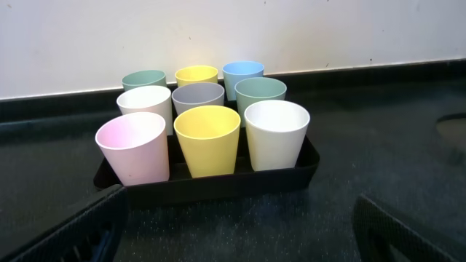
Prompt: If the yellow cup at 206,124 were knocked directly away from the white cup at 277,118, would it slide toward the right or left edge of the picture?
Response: left

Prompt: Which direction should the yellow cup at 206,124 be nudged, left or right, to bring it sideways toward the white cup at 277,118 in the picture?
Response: right

